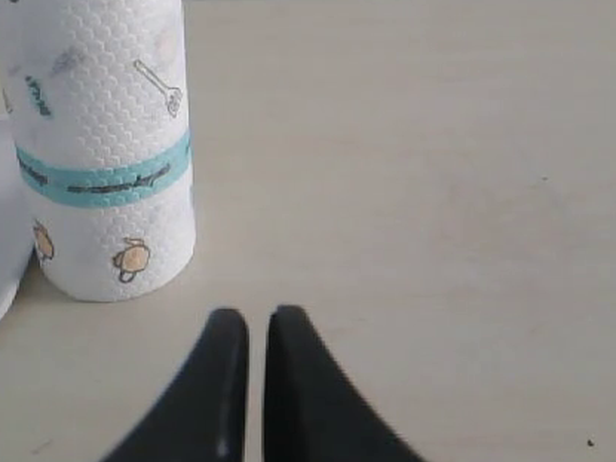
| line length the point at (155, 281) to the roll at pixel (89, 61) | 12.8 cm |
| the point at (376, 236) distance from the point at (11, 39) | 21.8 cm |
| the point at (474, 3) camera distance | 66.4 cm |
| depth to the point at (466, 225) | 42.1 cm |
| estimated depth of the roll at pixel (89, 61) | 28.6 cm |
| depth excess of the point at (376, 236) over the point at (21, 403) | 8.9 cm |
